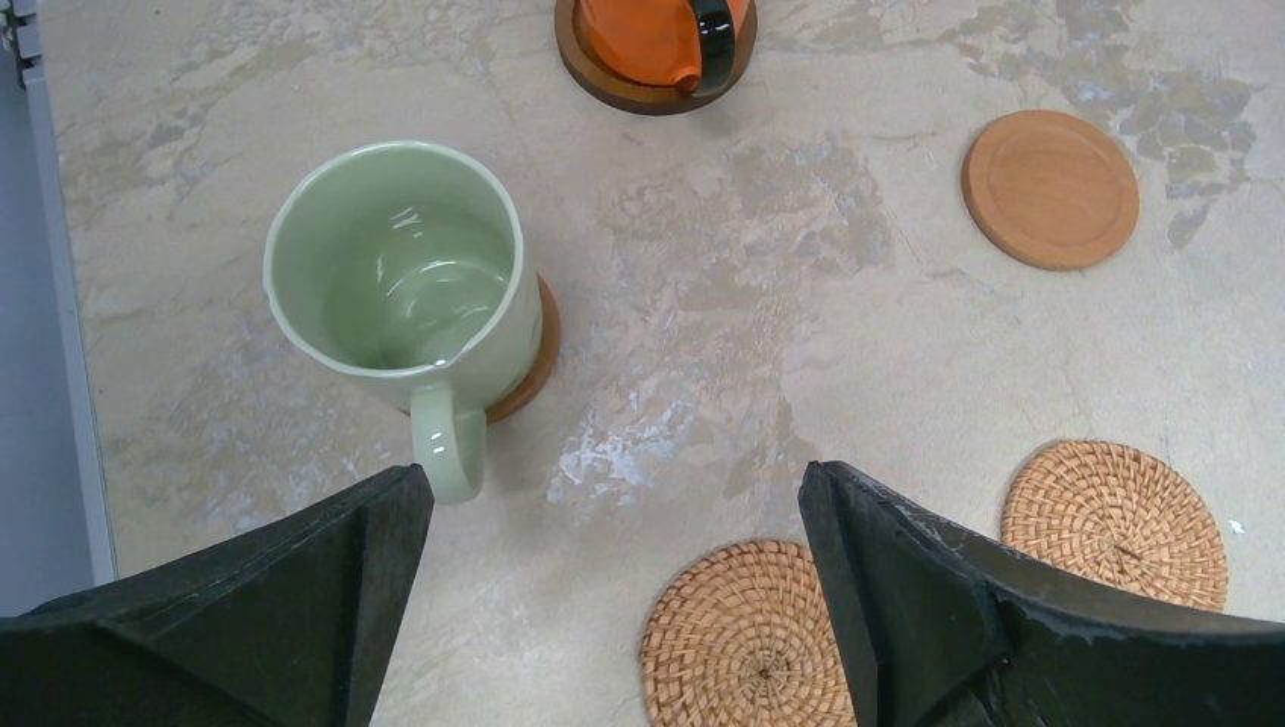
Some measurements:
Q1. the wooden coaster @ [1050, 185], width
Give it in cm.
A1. The wooden coaster @ [1050, 185] is approximately 9.2 centimetres in width.

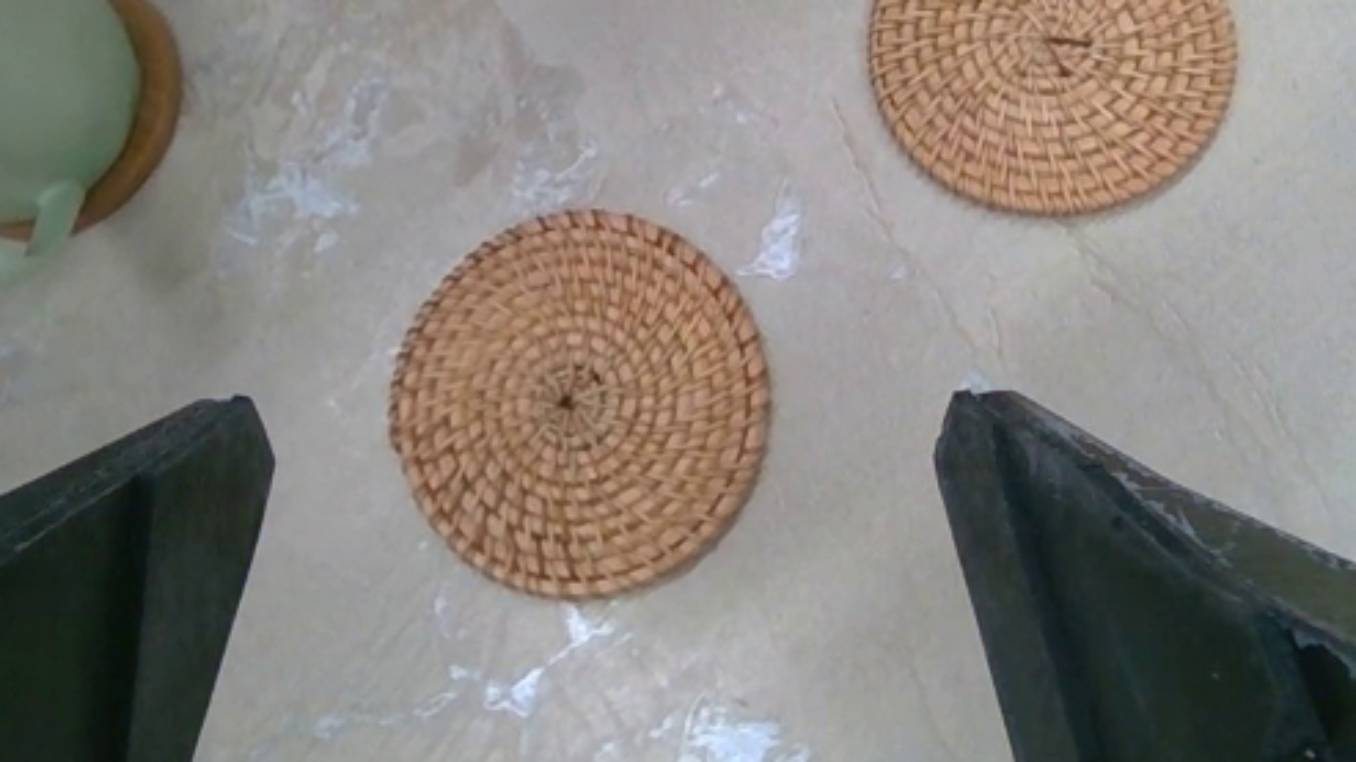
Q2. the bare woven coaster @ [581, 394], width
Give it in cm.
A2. The bare woven coaster @ [581, 394] is approximately 10.6 centimetres in width.

